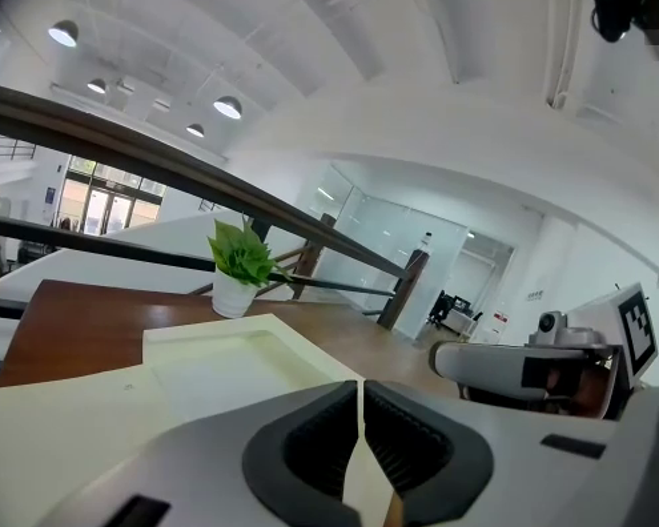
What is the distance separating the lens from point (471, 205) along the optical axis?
3.006 metres

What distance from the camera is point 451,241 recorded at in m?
3.311

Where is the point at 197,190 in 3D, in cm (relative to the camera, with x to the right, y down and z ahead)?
(-29.5, -16.5, 41.4)

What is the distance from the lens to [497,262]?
3391 millimetres

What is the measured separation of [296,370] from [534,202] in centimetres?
231.6

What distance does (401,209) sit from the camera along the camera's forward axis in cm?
404.2

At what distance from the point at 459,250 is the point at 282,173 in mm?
3562

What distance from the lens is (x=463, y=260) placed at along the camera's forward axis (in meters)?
3.952

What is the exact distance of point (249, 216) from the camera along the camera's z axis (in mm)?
534

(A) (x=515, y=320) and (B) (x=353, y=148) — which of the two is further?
(B) (x=353, y=148)

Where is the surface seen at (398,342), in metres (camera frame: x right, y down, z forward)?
(0.262, 0.303, 0.700)

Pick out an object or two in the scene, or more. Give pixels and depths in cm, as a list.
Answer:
- small potted plant (238,266): 39.6 cm
- folder (220,366): 27.5 cm

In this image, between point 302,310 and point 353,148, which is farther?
point 353,148

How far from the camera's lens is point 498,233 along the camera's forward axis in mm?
2724

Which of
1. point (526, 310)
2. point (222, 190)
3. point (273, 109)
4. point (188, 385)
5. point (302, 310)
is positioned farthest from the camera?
point (273, 109)

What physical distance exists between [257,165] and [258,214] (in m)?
4.416

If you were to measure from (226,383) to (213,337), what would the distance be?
72 millimetres

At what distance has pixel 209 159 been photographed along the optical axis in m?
4.931
